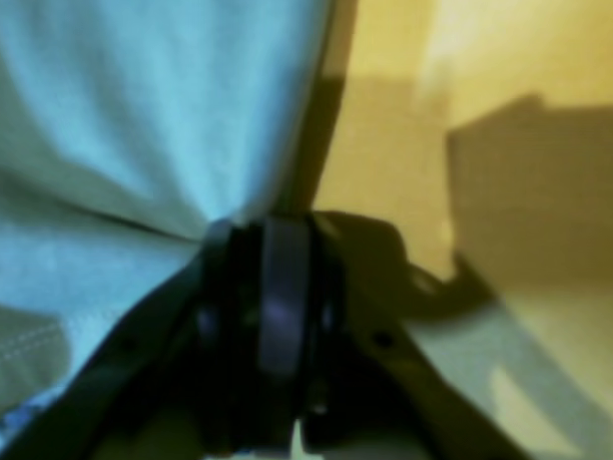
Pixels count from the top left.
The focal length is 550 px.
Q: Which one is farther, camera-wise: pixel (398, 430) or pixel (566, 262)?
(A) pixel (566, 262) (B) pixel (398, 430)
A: (A) pixel (566, 262)
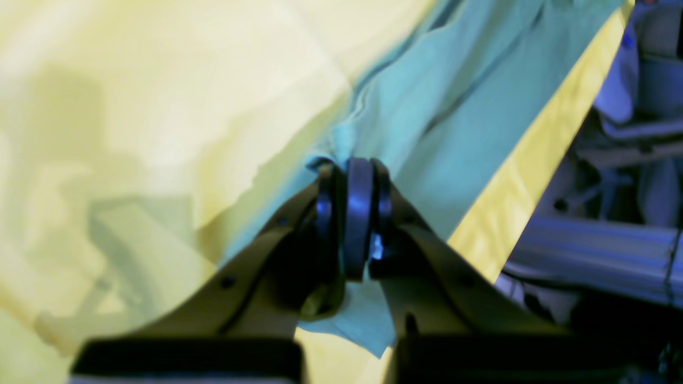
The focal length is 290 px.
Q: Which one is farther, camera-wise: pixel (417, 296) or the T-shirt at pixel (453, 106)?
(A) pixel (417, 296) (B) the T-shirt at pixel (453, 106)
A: (B) the T-shirt at pixel (453, 106)
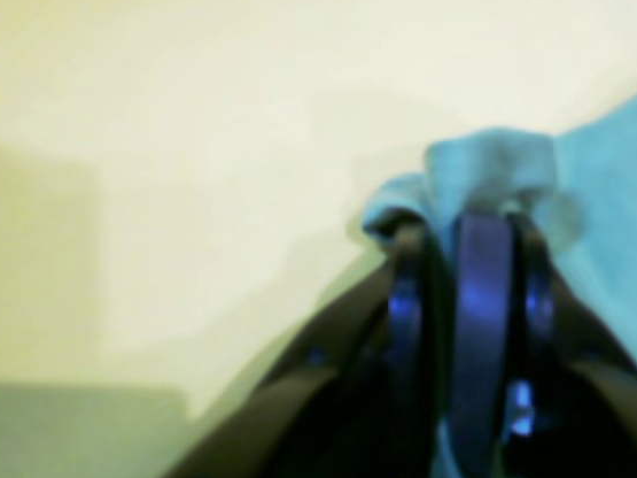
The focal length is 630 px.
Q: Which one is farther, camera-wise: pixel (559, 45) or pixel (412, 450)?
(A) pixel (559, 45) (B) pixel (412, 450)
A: (A) pixel (559, 45)
